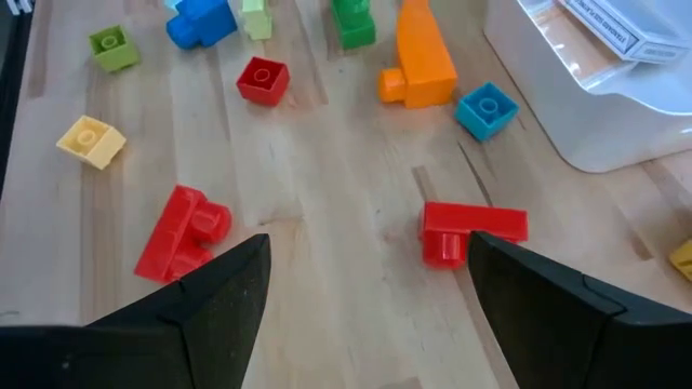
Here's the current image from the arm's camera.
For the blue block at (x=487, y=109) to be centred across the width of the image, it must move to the left.
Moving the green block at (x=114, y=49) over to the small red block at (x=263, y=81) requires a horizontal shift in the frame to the right.
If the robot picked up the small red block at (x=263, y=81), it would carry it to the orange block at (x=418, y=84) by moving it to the right in the frame.
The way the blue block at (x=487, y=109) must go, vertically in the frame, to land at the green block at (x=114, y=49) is up.
